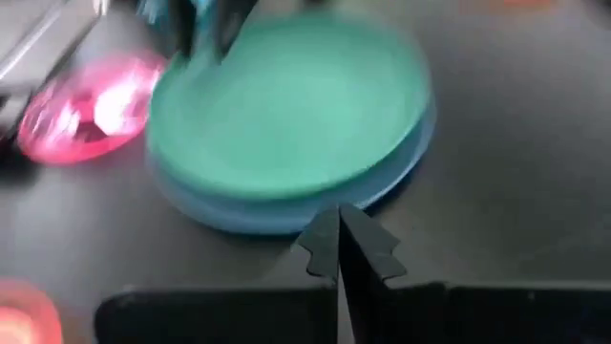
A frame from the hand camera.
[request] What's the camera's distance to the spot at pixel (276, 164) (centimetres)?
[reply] Estimated at 22.7 centimetres.
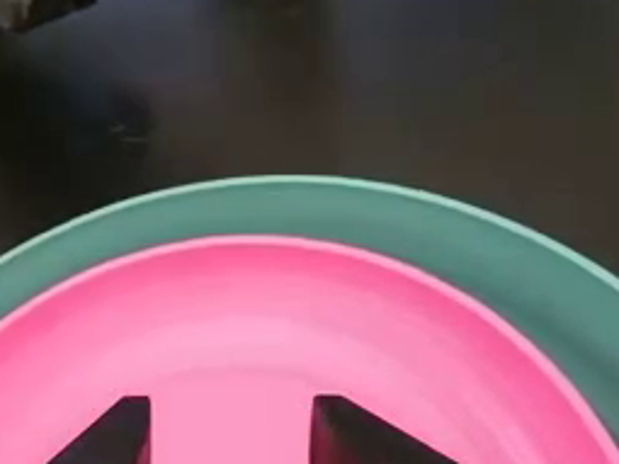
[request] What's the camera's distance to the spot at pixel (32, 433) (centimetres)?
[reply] Estimated at 20.9 centimetres.
